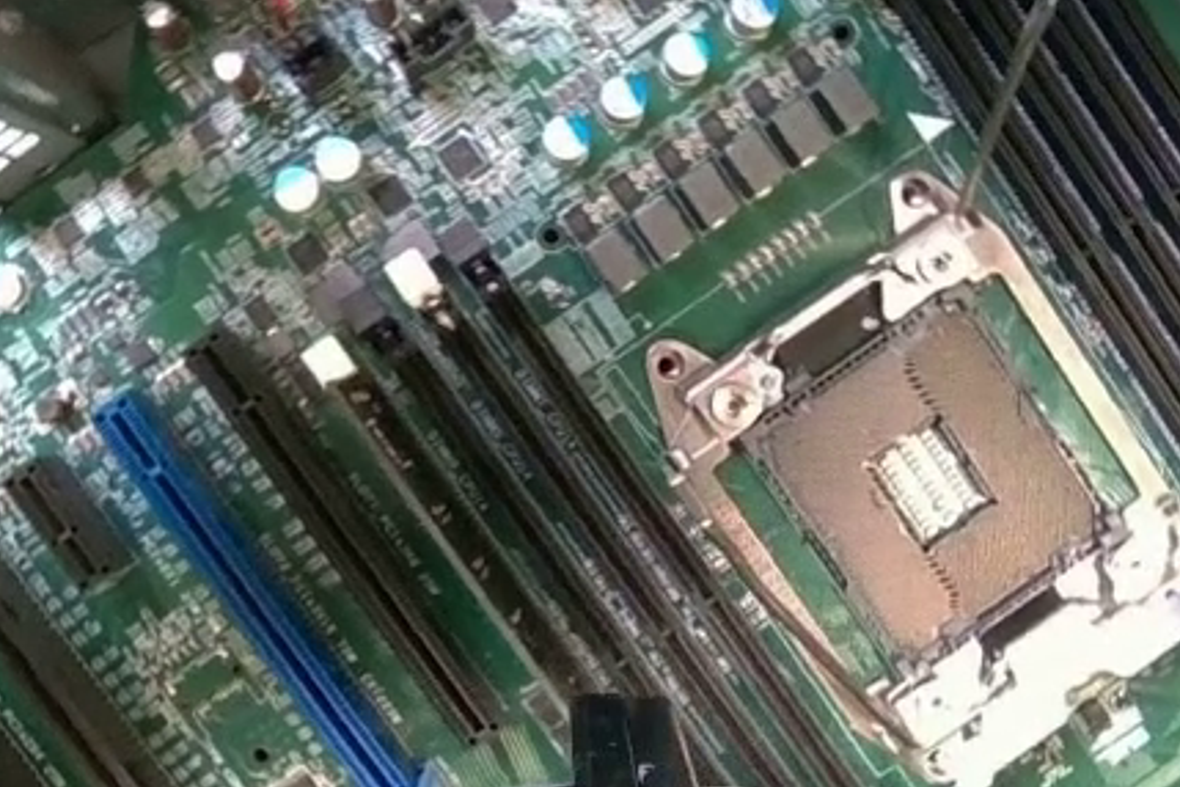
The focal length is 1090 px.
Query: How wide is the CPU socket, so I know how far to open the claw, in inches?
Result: 3.1 inches.
